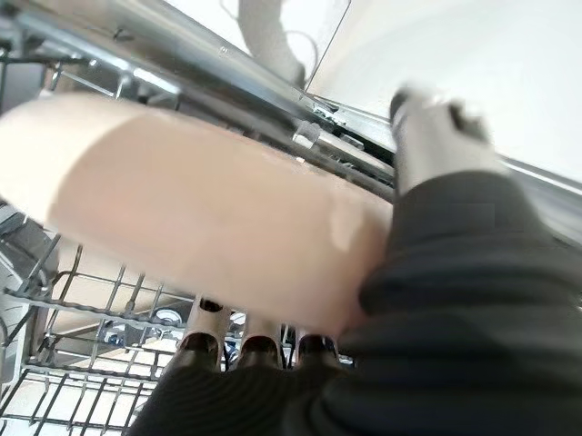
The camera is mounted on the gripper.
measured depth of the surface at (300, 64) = 62.6 cm.
